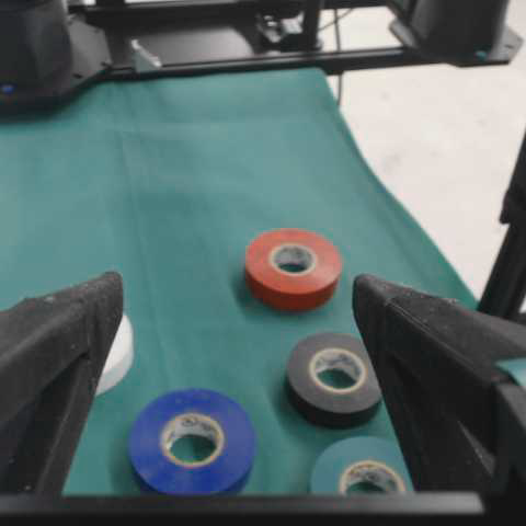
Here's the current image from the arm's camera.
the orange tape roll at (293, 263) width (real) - 72 mm
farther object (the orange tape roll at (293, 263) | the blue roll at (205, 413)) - The orange tape roll
